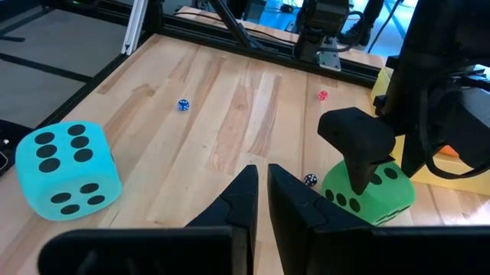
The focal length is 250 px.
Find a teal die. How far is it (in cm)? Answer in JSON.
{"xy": [66, 171], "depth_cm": 23.6}
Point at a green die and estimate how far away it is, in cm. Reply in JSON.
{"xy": [387, 198], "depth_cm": 27.5}
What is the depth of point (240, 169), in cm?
36.6
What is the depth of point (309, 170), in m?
0.384
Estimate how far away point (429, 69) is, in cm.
20.3
